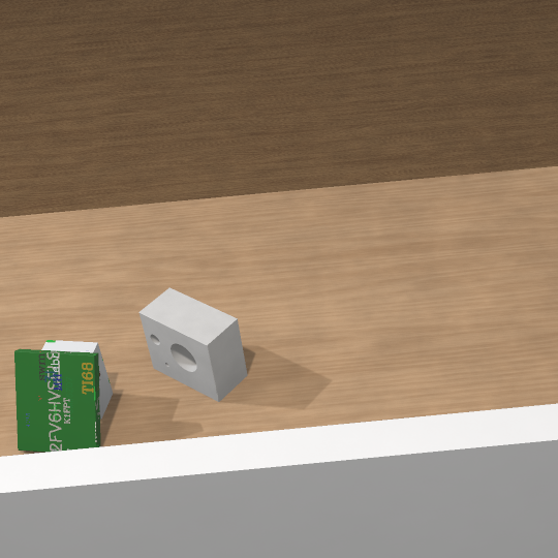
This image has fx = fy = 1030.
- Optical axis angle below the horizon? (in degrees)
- 39 deg
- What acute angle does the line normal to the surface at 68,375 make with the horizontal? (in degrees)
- 31 deg
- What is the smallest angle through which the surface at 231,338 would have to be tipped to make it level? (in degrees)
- 90 deg
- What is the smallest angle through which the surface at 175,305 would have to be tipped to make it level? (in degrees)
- 0 deg
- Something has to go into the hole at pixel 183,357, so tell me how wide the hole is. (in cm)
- 3.9 centimetres
